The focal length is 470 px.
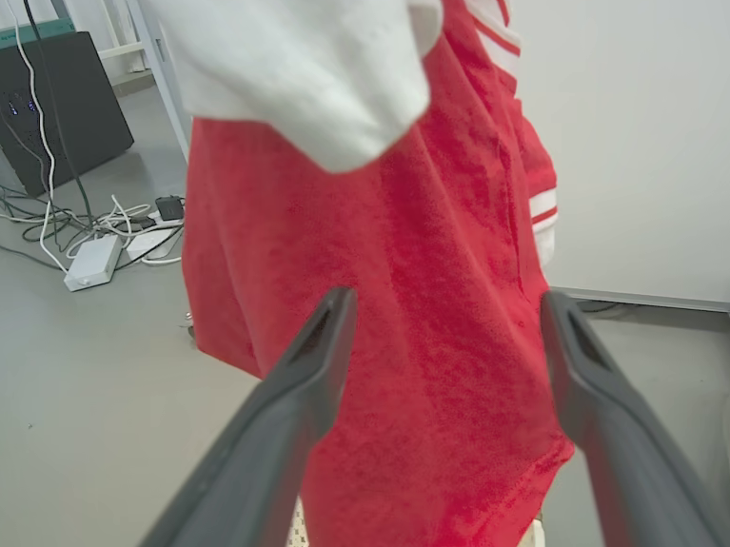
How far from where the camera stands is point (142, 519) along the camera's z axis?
2.165ft

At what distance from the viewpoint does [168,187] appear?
173.4cm

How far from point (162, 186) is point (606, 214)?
153.8 cm

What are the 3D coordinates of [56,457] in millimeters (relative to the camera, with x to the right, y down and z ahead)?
(-472, 284, 793)

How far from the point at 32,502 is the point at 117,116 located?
182.1cm

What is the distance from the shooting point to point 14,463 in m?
0.801

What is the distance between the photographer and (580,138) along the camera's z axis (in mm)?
626

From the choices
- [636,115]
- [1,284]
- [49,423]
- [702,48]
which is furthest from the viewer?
[1,284]

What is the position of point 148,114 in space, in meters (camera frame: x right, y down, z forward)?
(-1.106, -0.827, 2.635)

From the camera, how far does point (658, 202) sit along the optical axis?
0.627m

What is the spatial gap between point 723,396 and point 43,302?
1406mm

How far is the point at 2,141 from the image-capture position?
1642 millimetres

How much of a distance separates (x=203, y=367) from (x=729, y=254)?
2.984 feet

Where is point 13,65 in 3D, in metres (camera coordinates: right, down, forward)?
(-1.104, -0.661, 1.644)

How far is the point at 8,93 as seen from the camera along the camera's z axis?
1.637 metres

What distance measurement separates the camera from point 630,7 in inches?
20.34

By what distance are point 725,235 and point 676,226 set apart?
0.073 metres

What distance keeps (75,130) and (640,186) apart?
203.2 cm

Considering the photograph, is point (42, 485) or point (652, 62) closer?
point (652, 62)

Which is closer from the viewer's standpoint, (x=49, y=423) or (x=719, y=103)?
(x=719, y=103)

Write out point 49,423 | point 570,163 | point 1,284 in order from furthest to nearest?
point 1,284 > point 49,423 > point 570,163

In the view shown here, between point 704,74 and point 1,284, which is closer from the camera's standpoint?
point 704,74

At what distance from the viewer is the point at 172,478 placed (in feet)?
2.313
